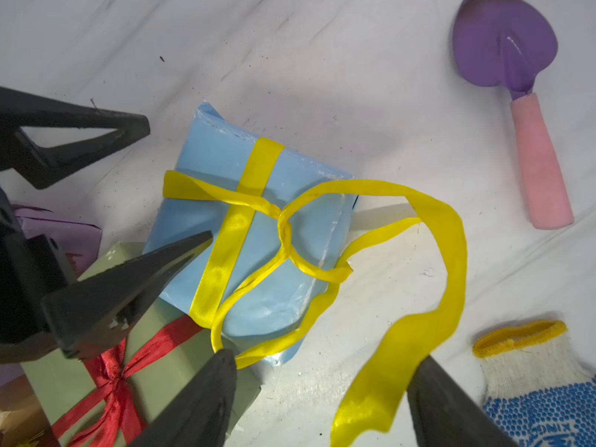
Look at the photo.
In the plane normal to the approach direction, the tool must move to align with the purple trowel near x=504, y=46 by 15.2 cm to the right and 11.4 cm up.
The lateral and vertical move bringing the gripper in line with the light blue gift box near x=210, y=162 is 7.8 cm to the left and 4.1 cm up.
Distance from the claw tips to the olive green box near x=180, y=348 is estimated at 15.3 cm.
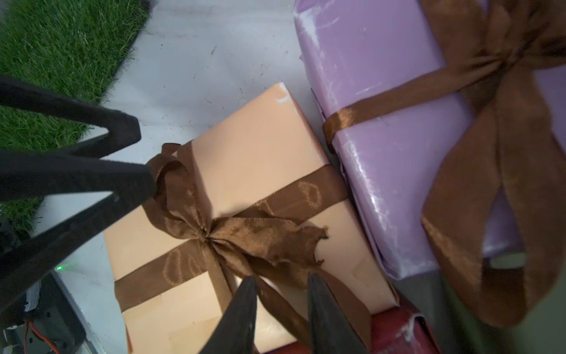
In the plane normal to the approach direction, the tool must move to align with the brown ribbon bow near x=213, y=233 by 3.9 cm to the left and 0.7 cm up.
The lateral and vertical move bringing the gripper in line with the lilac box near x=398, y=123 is 5.2 cm to the right and 6.7 cm up.
